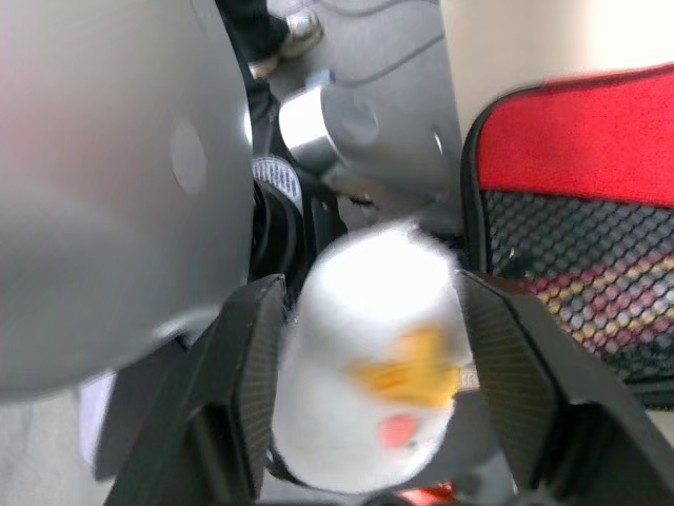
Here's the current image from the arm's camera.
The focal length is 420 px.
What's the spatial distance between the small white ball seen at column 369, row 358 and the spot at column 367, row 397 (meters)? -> Going straight from the small white ball seen at column 369, row 358 to the spot at column 367, row 397 covers 0.010 meters.
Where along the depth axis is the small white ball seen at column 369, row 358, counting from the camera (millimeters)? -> From the viewpoint of this photo, the small white ball seen at column 369, row 358 is 95 millimeters away.
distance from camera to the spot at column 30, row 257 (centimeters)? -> The distance from the camera to the spot at column 30, row 257 is 12.1 centimeters.
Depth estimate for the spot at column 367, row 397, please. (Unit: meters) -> The spot at column 367, row 397 is at a depth of 0.097 meters.
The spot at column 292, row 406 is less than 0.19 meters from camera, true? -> yes
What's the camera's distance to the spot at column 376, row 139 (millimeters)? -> From where the picture was taken, the spot at column 376, row 139 is about 410 millimeters away.
